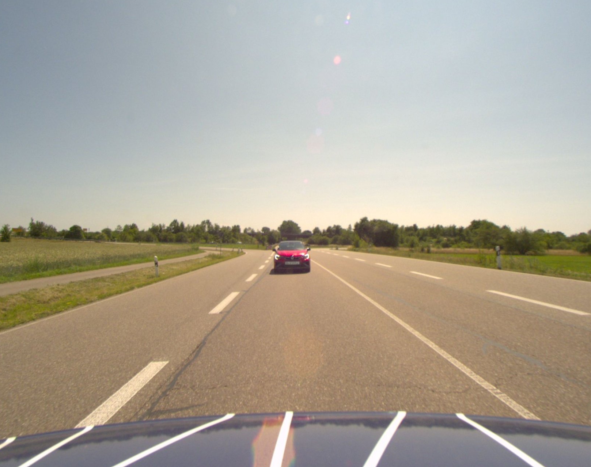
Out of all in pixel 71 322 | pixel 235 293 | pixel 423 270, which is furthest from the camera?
pixel 423 270

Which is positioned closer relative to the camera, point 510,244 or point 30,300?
point 30,300

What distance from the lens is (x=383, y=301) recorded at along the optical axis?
881 centimetres

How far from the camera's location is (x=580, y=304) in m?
7.90

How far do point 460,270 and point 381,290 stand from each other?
755cm

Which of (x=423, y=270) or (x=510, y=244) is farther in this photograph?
(x=510, y=244)

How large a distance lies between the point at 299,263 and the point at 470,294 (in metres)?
9.72

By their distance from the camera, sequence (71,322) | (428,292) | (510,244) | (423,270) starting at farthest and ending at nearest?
(510,244) → (423,270) → (428,292) → (71,322)

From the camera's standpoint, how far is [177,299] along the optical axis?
32.5 feet

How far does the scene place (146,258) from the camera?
31.1m

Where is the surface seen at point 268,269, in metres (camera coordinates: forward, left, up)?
(19.39, 1.61, -2.14)

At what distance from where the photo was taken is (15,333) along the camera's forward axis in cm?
656

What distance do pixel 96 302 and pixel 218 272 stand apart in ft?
29.4

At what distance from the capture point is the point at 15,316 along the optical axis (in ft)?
28.4

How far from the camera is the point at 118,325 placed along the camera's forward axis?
6975 mm

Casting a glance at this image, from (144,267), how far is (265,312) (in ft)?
59.9

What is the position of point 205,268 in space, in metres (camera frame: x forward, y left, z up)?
(21.49, 5.86, -2.30)

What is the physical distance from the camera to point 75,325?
7030 millimetres

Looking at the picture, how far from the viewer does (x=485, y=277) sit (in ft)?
42.8

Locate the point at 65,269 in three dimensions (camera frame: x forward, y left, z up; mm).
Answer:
(19587, 13786, -2151)

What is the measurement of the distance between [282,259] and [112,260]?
1615 centimetres

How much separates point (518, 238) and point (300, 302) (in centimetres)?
7705
